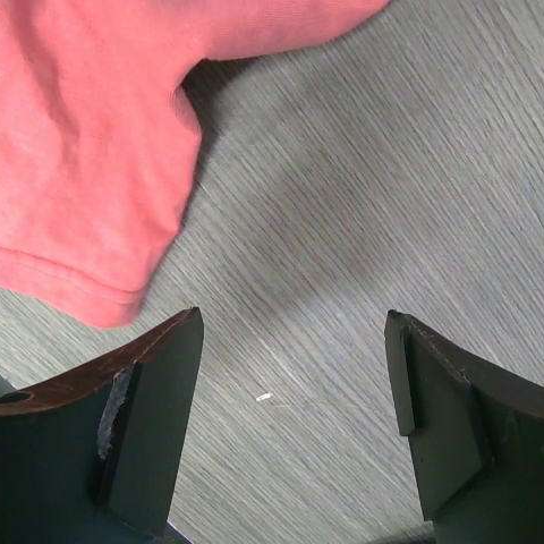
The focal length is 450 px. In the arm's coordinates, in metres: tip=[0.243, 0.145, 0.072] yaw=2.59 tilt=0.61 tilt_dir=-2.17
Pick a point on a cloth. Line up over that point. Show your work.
Cloth: at (70, 136)
Where the gripper would land: (292, 276)
Gap right in the picture ≈ -0.087 m
Gap up in the picture ≈ 0.061 m
Picture right, in the arm's axes = (cos(yaw), sin(yaw)) = (cos(2.59), sin(2.59)) = (-0.852, 0.524)
Picture up, in the arm's axes = (-sin(yaw), cos(yaw)) = (-0.524, -0.852)
Move = gap right × picture right + gap up × picture up = -0.087 × (-0.852, 0.524) + 0.061 × (-0.524, -0.852) = (0.042, -0.098) m
Target = tip + move = (0.243, 0.145) + (0.042, -0.098) = (0.285, 0.047) m
Length of the move = √(0.042² + (-0.098)²) = 0.107 m
Lined up before the move (within 0.02 m)? 0.107 ≥ 0.02, so no
